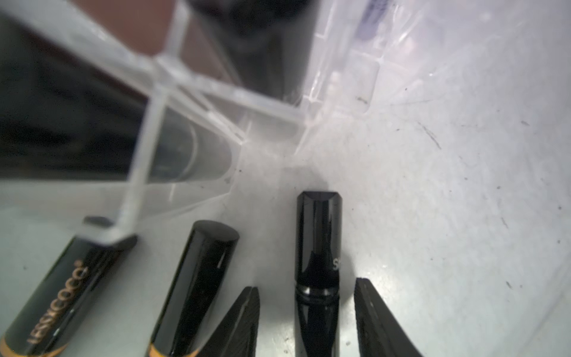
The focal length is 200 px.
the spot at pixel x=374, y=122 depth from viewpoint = 4 in
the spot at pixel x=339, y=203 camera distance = 3 in
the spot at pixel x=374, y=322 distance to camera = 3 in
